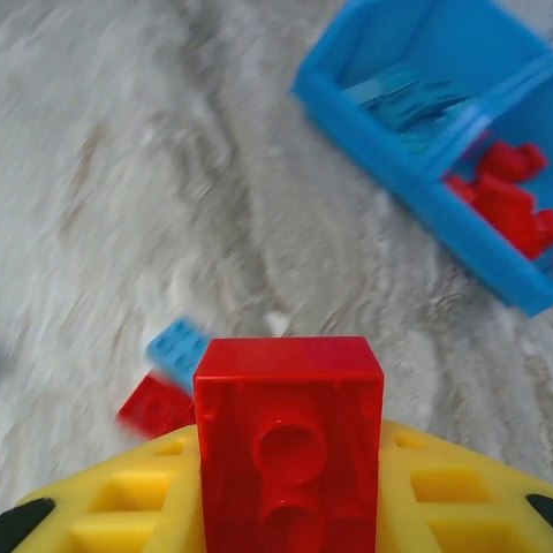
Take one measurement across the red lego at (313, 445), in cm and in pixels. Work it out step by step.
Physical size ~ 2.8 cm
Edges: (201, 445), (378, 445)
Apparent size = 378 - 201 = 177 px
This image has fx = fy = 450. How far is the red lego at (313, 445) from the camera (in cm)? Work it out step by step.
Depth = focal length * physical size / apparent size = 450 * 2.8 / 177 = 7.1 cm
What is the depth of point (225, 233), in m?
0.363
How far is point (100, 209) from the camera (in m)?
0.340
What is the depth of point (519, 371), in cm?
38.5
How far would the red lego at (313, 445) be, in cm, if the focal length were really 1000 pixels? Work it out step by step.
Depth = focal length * physical size / apparent size = 1000 * 2.8 / 177 = 15.8 cm
